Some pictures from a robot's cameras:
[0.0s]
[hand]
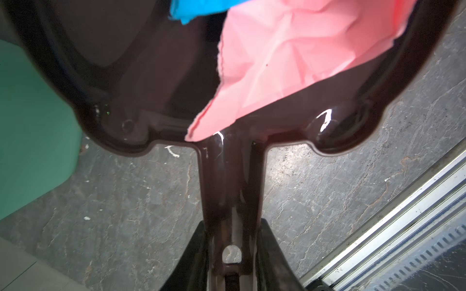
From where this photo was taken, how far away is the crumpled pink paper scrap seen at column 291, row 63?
61 mm
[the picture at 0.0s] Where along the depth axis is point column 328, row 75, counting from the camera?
63 mm
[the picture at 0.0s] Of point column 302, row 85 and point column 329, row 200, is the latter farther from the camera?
yes
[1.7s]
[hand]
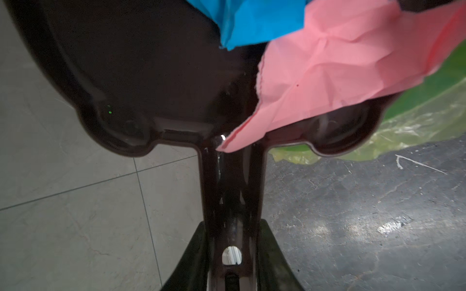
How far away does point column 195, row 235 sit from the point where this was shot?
69 mm
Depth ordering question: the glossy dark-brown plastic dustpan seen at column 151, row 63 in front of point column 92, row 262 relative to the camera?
yes
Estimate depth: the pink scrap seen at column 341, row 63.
62 mm
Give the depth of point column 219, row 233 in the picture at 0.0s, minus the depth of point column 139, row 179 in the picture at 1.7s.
-241 mm
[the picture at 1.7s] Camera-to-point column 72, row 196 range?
227 mm
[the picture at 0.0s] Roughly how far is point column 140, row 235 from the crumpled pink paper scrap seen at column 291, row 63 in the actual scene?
362 mm
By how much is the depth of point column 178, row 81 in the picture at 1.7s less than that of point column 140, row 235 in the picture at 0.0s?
230 mm
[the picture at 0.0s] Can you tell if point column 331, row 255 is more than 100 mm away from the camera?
yes
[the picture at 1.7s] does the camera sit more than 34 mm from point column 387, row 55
yes
